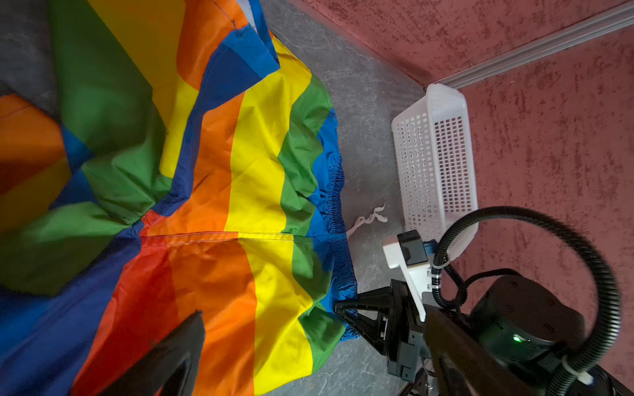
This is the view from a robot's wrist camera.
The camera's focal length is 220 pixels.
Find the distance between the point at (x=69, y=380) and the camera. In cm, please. approximately 13 centimetres
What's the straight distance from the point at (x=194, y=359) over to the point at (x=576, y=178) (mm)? approximately 796 millimetres
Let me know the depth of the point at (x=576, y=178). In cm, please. approximately 52 centimetres
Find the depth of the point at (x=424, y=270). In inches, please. approximately 10 inches
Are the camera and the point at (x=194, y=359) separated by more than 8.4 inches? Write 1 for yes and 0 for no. 0
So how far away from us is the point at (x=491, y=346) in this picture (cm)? approximately 21 centimetres
